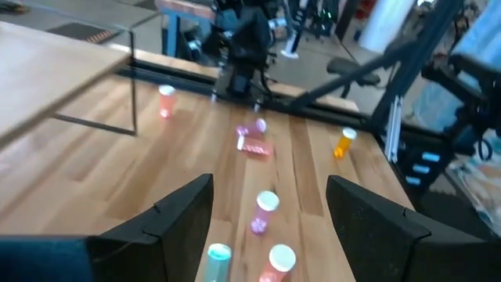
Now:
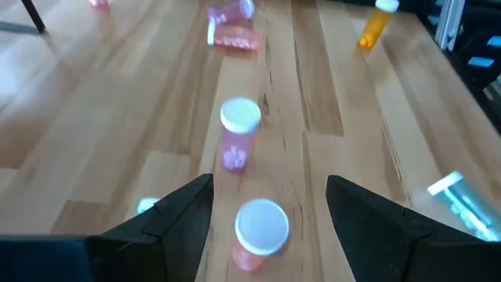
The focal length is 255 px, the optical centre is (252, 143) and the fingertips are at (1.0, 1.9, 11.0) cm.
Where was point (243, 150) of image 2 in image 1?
[264, 221]
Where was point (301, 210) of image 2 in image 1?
[298, 260]
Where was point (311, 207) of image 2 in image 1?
[304, 259]
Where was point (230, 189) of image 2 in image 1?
[256, 244]
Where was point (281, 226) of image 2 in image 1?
[292, 256]
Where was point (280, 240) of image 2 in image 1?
[291, 264]
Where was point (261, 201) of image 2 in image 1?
[279, 245]
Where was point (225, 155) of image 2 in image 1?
[252, 223]
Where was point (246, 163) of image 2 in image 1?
[265, 229]
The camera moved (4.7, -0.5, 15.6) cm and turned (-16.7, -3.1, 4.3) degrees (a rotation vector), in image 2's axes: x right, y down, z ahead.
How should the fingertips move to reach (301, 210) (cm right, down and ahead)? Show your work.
Same point in image 1: (298, 260)
Lens distortion: small
With the camera's turn undone = (298, 260) rotated by (16.7, 3.1, -4.3) degrees = (314, 176)
Parallax in y = 176 − 210 = -34 px
Pixels from centre = 176 − 143 = 33 px
Depth = (focal length × move down − pixels from centre × move ahead) / parallax = (255 × (-0.5) − 33 × 15.6) / (-34) = (-127.5 − 514.8) / (-34) = -642.3 / (-34) = 18.9 cm
Right of the camera = (x − centre x) × depth / focal length = (301 − 252) × 18.9 / 255 = 3.6 cm
Down from the camera = (y − centre y) × depth / focal length = (210 − 143) × 18.9 / 255 = 5.0 cm
From the fingertips = (right, down, depth) − fingertips = (3.6, 5.0, 18.9) − (1.0, 1.9, 11.0) = (2.6, 3.1, 7.9) cm
Is that point where the fingertips would close? no
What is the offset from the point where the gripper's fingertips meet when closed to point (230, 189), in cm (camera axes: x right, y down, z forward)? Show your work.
Same point in image 1: (256, 244)
Lens distortion: small
With the camera's turn undone = (256, 244) rotated by (16.7, 3.1, -4.3) degrees = (274, 164)
Parallax in x = 274 − 230 = 44 px
Pixels from centre = 274 − 252 = 22 px
Depth = (focal length × move right − pixels from centre × move ahead) / parallax = (255 × 4.7 − 22 × 15.6) / 44 = (1198.5 − 343.2) / 44 = 855.3 / 44 = 19.4 cm
Right of the camera = (x − centre x) × depth / focal length = (230 − 252) × 19.4 / 255 = -1.7 cm
Down from the camera = (y − centre y) × depth / focal length = (189 − 143) × 19.4 / 255 = 3.5 cm
From the fingertips = (right, down, depth) − fingertips = (-1.7, 3.5, 19.4) − (1.0, 1.9, 11.0) = (-2.7, 1.6, 8.4) cm
Is that point where the fingertips would close? no
